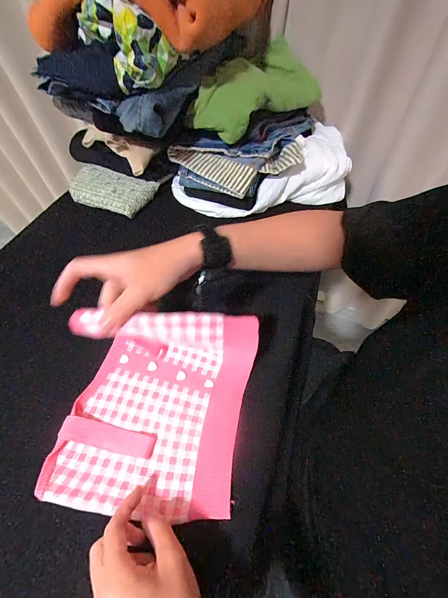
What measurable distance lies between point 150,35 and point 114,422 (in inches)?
20.32

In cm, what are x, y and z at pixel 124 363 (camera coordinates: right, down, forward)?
(-14.5, 9.3, 38.4)

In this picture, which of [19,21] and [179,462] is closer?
[179,462]

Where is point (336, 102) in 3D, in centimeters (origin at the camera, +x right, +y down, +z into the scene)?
(26.0, -45.3, 61.2)

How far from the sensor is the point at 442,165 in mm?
617

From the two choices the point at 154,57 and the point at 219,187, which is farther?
the point at 219,187

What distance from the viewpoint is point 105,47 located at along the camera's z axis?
1.331 ft

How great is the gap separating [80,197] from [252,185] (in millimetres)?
372

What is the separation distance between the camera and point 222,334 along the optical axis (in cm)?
31.3

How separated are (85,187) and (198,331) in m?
0.464

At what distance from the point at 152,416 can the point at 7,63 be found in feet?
3.015

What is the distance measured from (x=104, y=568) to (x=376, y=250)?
17.13 inches

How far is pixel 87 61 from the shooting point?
448mm

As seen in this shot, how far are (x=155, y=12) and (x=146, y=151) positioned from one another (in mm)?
193

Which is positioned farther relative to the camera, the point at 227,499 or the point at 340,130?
the point at 340,130

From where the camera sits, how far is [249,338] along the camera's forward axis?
0.325 m

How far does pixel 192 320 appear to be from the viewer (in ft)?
0.994

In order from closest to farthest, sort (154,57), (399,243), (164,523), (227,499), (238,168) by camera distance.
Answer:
1. (164,523)
2. (227,499)
3. (399,243)
4. (154,57)
5. (238,168)

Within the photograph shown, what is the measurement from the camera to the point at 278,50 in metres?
0.520

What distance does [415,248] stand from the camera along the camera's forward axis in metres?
0.320

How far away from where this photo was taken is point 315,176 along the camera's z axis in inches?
21.58

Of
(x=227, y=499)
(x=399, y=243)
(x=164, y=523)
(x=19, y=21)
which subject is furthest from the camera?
(x=19, y=21)

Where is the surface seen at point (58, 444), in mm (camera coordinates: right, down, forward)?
(-198, 174, 315)
